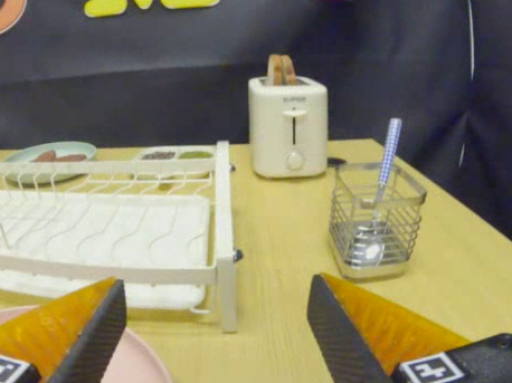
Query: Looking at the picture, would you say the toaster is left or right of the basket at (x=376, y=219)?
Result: Left.
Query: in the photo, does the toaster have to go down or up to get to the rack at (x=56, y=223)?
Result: Down.
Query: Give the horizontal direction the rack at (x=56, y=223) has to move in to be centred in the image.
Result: Right.
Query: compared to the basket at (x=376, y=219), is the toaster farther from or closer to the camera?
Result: Farther.
